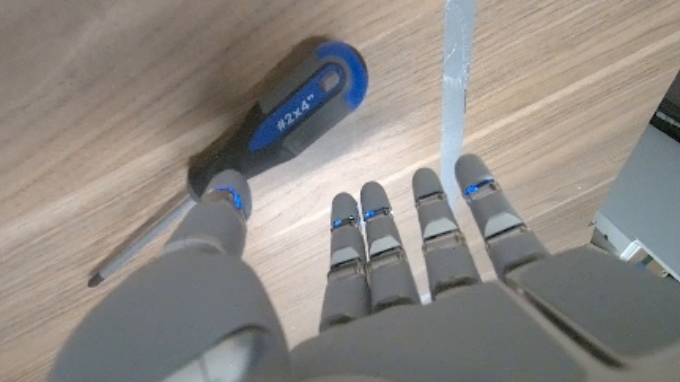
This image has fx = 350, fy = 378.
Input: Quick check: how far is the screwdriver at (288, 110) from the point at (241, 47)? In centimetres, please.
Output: 3.7 cm
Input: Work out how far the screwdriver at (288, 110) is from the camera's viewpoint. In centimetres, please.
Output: 17.0 cm
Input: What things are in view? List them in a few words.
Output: Screwdriver, robot hand, wooden surface, strip of tape
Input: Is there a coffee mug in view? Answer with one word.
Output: No
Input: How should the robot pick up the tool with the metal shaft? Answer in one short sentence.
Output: Grip it around the thick handle and lift it gently.
